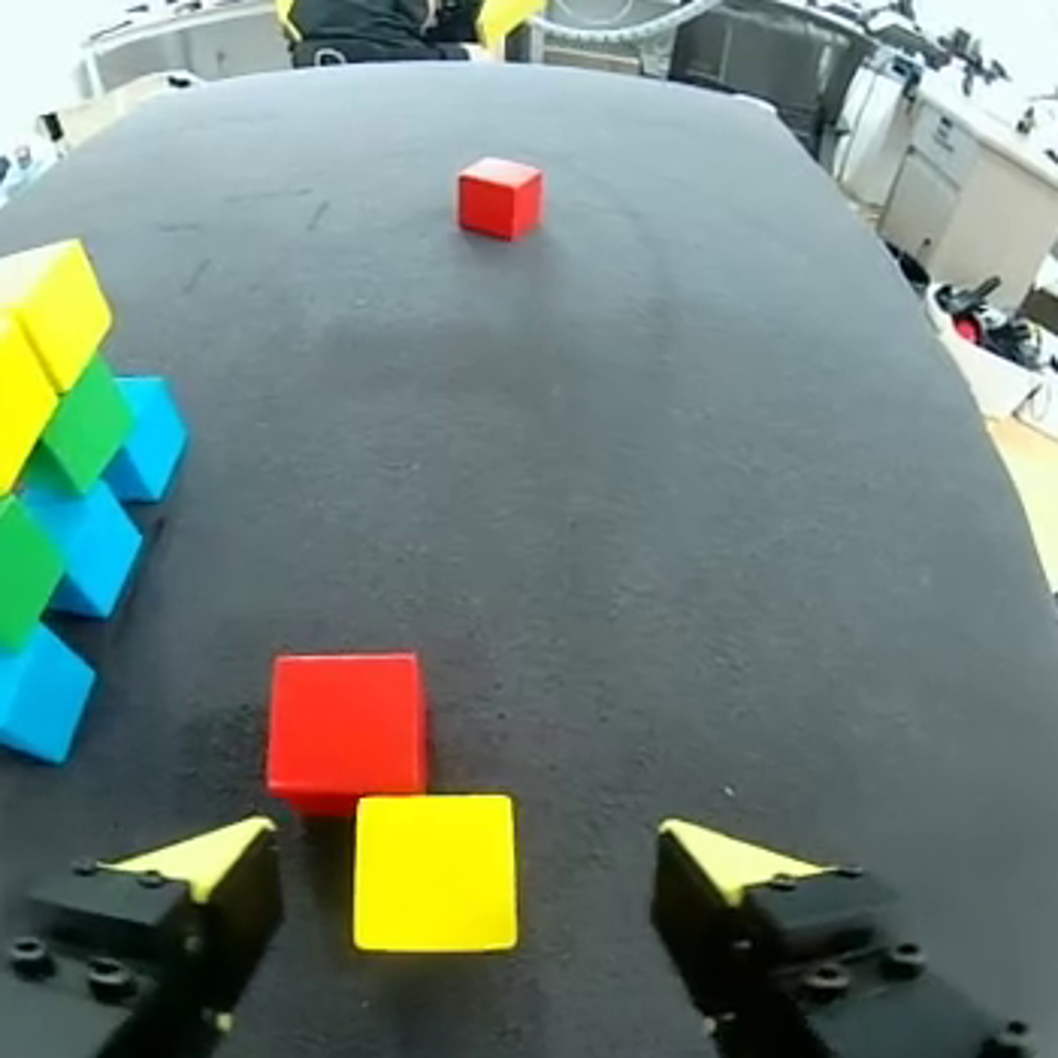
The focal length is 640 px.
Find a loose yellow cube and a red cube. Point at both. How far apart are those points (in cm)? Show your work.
Loose yellow cube: at (436, 875), depth ≈ 11.0 cm
Red cube: at (349, 726), depth ≈ 12.5 cm
Gap across the image ≈ 3.1 cm
Depth gap = 12.5 − 11.0 = 1.5 cm
Distance = √(gap across the image² + depth gap²) = √(3.1² + 1.5²) = 3.4 cm
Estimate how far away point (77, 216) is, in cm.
32.6
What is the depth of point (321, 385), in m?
0.218
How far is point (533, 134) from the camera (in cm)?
35.4
